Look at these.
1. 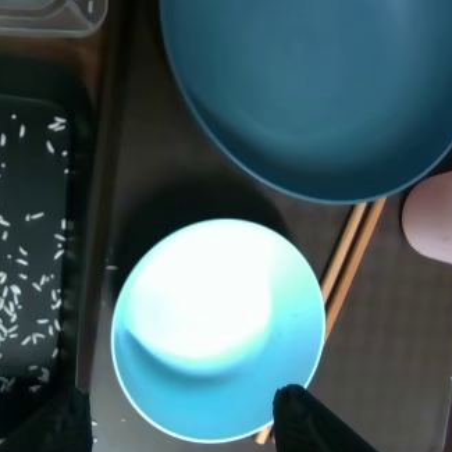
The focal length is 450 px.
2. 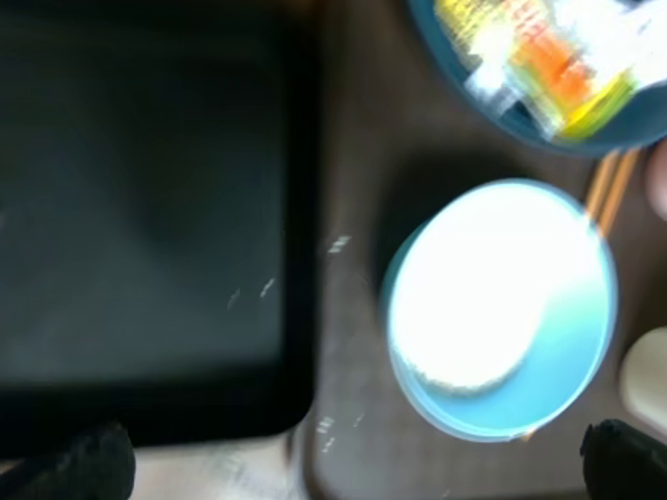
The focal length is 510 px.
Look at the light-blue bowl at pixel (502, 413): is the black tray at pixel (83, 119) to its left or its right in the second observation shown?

left

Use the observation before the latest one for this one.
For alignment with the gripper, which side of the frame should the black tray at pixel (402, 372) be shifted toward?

left

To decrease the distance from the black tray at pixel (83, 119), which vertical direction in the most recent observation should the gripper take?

up

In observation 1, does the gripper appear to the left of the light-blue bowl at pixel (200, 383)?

yes

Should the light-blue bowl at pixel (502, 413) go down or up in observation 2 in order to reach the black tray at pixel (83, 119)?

up

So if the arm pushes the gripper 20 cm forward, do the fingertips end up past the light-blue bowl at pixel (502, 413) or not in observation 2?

yes

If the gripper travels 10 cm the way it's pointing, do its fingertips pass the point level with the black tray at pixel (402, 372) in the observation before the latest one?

no

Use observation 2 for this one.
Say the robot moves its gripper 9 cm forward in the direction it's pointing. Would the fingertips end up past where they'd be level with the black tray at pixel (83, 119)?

no

